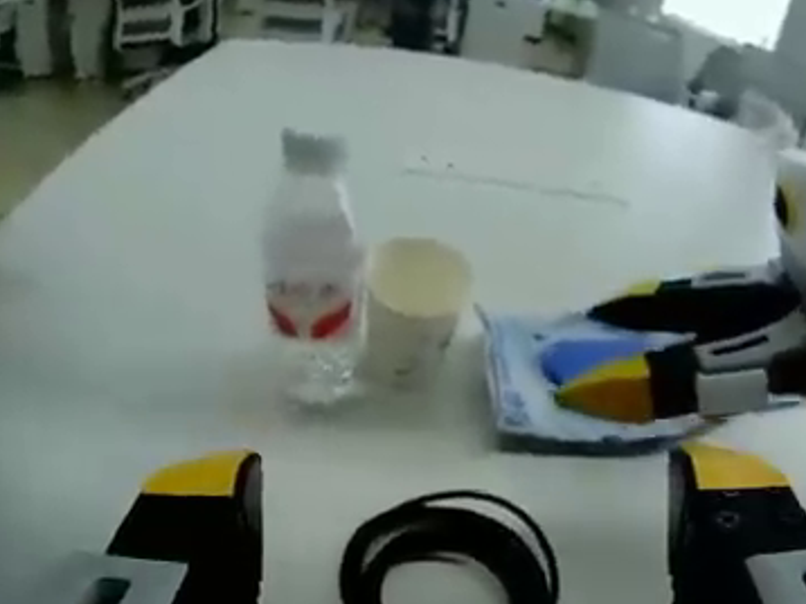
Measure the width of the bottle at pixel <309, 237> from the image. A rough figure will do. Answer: 5 centimeters.
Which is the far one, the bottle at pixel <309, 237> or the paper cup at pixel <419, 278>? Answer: The paper cup.
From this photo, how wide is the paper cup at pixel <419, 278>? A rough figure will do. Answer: 5 centimeters.
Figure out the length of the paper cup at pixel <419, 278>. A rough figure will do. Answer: 9 centimeters.
